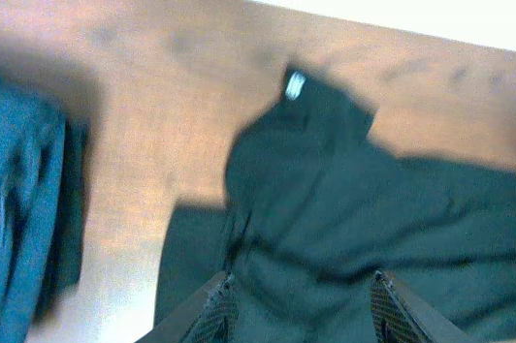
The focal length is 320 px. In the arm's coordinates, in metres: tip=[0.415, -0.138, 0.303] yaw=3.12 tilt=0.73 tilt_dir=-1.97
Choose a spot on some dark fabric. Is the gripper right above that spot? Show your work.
Dark fabric: at (344, 211)
Spot straight below the gripper: (224, 251)
Error right in the image: about 0.159 m
Error up in the image: about 0.054 m
Image right, in the arm's axes = (cos(yaw), sin(yaw)) = (cos(3.12), sin(3.12)) = (-1.000, 0.022)
Image up, in the arm's axes = (-sin(yaw), cos(yaw)) = (-0.022, -1.000)
Move = error right * image right + error up * image up = 0.159 * (-1.000, 0.022) + 0.054 * (-0.022, -1.000) = (-0.160, -0.051) m
New position = tip + move = (0.415, -0.138) + (-0.160, -0.051) = (0.255, -0.189) m
Distance to move = sqrt((-0.160)^2 + (-0.051)^2) = 0.168 m
Lined up (within 0.02 m)? 0.168 >= 0.02, so no
